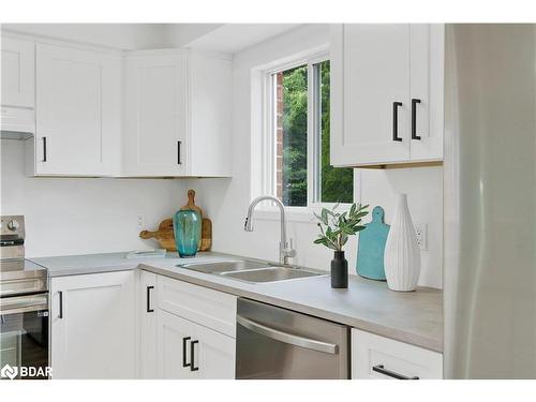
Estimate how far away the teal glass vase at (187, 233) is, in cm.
321.8
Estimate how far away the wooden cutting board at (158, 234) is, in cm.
350.2
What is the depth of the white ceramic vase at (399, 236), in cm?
203.3
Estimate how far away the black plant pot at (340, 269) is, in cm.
207.8
